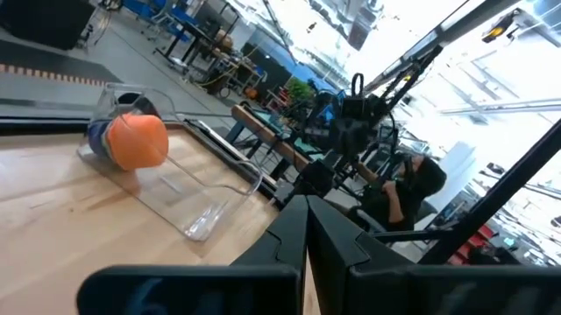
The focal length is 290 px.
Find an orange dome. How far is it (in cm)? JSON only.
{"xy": [137, 132], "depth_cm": 40.3}
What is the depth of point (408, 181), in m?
1.885
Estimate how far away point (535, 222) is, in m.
4.386
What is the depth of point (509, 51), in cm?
306.4
